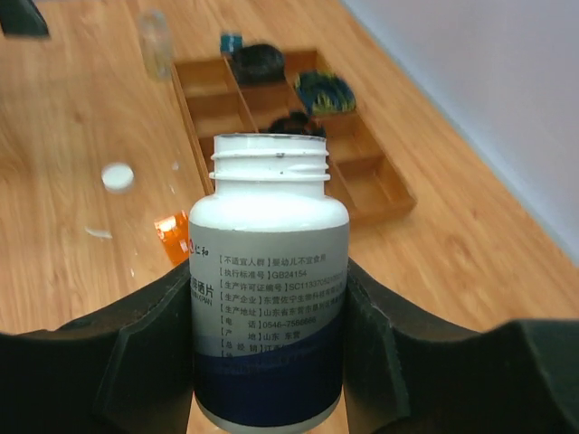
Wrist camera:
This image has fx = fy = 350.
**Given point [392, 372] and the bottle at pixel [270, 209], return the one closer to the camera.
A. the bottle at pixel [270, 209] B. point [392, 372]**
B. point [392, 372]

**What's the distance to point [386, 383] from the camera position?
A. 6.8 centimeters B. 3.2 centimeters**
A. 6.8 centimeters

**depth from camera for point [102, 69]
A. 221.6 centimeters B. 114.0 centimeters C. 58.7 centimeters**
C. 58.7 centimeters

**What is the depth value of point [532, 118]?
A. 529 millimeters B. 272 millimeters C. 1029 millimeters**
A. 529 millimeters

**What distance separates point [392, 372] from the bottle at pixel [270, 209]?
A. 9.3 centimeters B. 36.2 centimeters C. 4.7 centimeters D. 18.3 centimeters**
C. 4.7 centimeters

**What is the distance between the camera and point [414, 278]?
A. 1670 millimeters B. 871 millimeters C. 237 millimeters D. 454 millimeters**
D. 454 millimeters

